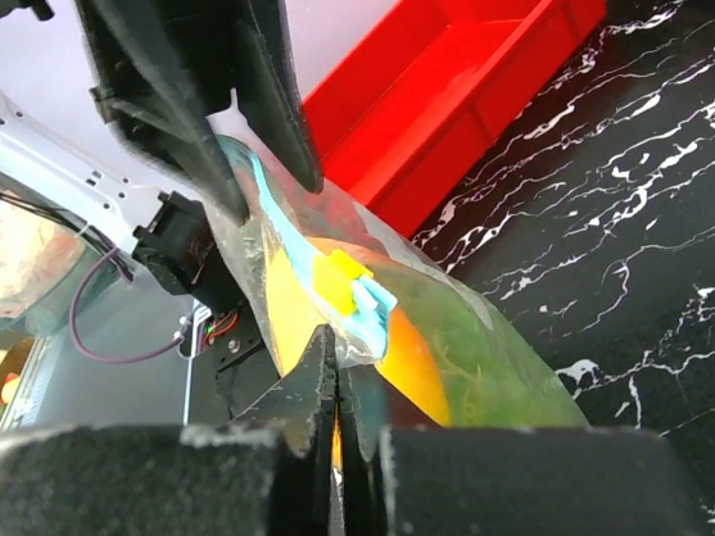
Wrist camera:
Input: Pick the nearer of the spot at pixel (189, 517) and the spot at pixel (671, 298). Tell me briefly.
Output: The spot at pixel (189, 517) is the nearer one.
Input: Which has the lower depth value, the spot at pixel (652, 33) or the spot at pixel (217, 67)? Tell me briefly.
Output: The spot at pixel (217, 67) sits closer.
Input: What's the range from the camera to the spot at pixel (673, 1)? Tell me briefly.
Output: 0.493 meters.
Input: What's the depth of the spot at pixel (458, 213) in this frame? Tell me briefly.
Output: Estimated at 0.483 meters.
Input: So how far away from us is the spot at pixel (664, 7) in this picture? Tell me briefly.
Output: 0.495 meters, roughly.
